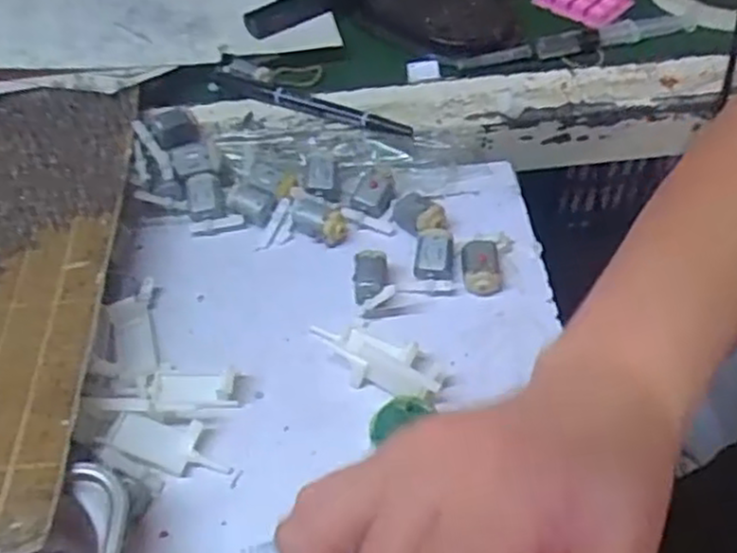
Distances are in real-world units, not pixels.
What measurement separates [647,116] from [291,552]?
14.82 inches

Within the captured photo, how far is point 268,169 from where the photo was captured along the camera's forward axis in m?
0.434

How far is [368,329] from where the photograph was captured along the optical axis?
1.244ft

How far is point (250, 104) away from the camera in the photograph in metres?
0.473

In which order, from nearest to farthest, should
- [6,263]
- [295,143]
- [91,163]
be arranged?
[6,263], [91,163], [295,143]

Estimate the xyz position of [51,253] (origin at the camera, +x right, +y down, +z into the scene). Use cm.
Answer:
(-15.6, -1.1, 36.8)

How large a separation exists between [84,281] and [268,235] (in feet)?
0.347

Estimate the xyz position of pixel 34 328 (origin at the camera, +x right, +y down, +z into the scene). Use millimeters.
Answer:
(-151, 23, 338)

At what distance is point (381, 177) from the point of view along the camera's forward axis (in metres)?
0.424

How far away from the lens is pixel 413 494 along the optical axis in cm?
20.1

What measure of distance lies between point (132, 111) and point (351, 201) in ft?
0.477

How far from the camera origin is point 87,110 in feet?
1.422

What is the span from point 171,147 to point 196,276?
81mm

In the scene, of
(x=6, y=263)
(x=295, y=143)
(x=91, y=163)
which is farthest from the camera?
(x=295, y=143)

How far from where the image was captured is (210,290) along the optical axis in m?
0.403

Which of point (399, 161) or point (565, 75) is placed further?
point (565, 75)

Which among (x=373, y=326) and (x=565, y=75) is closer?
(x=373, y=326)

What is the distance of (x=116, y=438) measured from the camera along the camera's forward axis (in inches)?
12.94

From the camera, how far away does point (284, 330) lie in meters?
0.384

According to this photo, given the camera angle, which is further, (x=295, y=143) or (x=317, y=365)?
(x=295, y=143)

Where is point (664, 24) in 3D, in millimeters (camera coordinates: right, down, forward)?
(210, -179, 531)

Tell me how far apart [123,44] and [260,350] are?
0.817 ft

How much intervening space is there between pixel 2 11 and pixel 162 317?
0.867 feet
